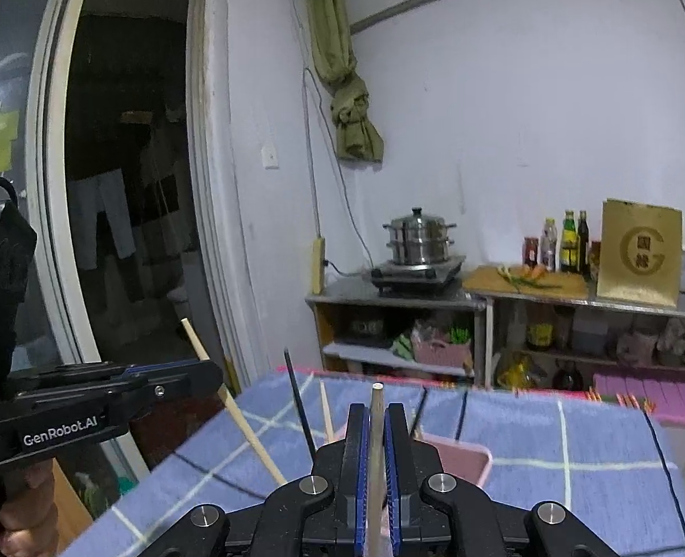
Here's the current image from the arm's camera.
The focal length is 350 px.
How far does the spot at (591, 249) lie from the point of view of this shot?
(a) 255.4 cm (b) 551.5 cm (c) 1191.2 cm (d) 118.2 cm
d

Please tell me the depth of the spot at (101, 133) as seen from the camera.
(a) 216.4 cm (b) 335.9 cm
a

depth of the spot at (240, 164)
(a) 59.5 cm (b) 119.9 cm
b

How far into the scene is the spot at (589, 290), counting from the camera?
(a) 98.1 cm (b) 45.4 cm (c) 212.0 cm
a

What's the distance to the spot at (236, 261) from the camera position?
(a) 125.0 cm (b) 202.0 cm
a

